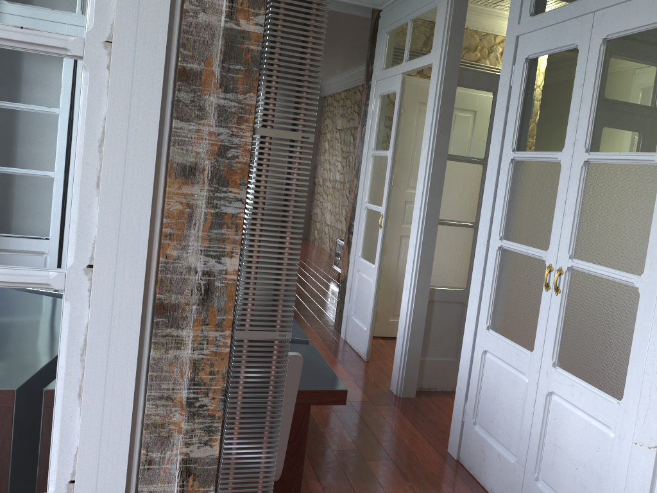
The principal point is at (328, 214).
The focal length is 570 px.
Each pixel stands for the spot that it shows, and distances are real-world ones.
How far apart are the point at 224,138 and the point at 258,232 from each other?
0.19 meters

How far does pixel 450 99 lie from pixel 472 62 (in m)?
1.60

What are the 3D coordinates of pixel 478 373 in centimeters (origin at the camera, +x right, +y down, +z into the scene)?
(75, 80, 286)

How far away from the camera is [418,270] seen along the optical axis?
3658 millimetres

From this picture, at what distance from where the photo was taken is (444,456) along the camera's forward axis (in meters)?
3.00

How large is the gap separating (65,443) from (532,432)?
6.47 ft

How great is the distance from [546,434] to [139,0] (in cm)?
225

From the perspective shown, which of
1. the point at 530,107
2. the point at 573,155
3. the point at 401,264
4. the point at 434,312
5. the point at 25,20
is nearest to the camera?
the point at 25,20

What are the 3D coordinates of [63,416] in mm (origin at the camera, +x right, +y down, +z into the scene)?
(-508, 386, 1088)

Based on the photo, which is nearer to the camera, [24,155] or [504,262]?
[24,155]

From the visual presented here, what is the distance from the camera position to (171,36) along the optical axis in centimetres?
107

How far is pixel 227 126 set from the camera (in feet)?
3.58

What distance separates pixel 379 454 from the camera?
2.94m

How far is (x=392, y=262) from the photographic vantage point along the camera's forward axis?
196 inches

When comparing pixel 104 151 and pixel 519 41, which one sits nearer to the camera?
pixel 104 151

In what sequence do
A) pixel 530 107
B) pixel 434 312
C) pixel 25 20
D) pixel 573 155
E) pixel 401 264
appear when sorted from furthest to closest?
pixel 401 264
pixel 434 312
pixel 530 107
pixel 573 155
pixel 25 20

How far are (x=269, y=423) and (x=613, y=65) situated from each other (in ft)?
6.18

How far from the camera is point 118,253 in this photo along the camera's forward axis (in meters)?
1.07

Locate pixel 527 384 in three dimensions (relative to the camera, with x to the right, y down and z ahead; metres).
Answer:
(0.88, 0.75, 2.51)

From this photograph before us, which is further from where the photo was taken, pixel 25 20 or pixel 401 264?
pixel 401 264

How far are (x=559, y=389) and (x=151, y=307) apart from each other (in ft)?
5.95

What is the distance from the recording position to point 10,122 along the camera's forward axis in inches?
40.2

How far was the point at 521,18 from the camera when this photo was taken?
277cm
